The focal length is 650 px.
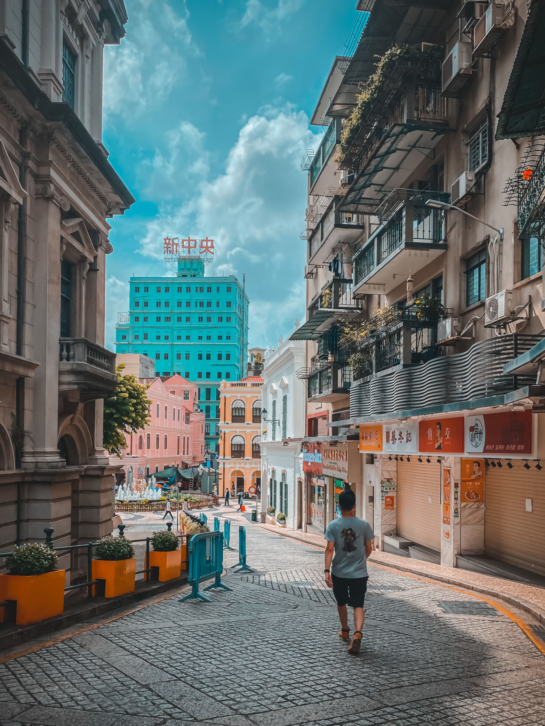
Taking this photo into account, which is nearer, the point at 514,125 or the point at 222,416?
the point at 514,125

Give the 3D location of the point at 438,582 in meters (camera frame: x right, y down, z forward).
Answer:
(3.43, 4.54, 13.53)

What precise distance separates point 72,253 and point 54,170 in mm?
2689

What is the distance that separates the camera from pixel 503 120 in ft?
30.7

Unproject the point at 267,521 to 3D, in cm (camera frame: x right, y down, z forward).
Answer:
(-34, 1054, 4358)

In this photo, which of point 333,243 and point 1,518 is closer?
point 1,518

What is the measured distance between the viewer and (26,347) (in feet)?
45.3

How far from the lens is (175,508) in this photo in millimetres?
44533

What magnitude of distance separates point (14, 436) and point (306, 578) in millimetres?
6722

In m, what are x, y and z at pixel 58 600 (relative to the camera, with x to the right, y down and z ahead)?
(-2.85, 3.15, 8.68)

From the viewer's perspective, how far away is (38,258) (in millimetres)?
14264

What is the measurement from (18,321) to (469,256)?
34.2 ft

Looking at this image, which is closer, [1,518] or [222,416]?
[1,518]

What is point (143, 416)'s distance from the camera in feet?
104

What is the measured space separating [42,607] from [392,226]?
1362 centimetres

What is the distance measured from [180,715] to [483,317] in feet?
38.4

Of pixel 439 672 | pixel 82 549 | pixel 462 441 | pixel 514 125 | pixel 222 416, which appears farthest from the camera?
pixel 222 416

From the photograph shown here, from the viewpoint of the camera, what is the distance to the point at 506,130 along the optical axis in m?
9.63

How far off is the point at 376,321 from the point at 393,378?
3.62m

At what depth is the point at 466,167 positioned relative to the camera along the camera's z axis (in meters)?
15.9

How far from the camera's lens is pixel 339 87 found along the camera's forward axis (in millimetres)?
24240

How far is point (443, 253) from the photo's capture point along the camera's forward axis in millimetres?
17157

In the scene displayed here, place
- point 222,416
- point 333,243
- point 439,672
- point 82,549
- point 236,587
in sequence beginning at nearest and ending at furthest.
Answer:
point 439,672, point 236,587, point 82,549, point 333,243, point 222,416
